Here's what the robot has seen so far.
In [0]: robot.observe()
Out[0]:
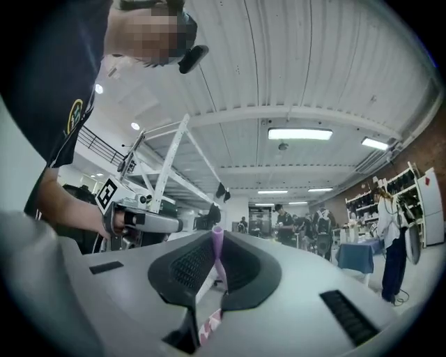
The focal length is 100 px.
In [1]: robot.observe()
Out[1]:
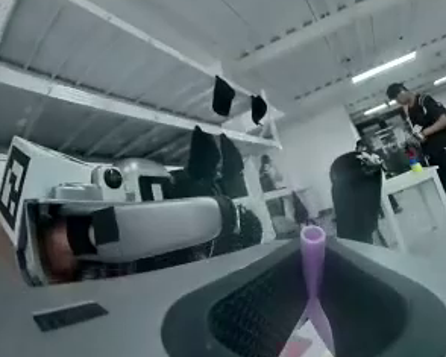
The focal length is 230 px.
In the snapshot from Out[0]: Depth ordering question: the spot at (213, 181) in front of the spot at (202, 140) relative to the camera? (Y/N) Y
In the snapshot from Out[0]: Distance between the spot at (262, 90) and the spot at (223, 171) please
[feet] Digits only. 8.2
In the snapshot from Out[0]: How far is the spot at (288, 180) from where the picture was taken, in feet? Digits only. 12.2
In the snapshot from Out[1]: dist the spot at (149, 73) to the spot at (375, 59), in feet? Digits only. 12.5
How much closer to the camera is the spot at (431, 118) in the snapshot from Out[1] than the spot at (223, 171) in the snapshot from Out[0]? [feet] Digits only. 6.6
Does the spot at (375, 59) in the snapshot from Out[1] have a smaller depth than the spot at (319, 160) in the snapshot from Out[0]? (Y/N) N
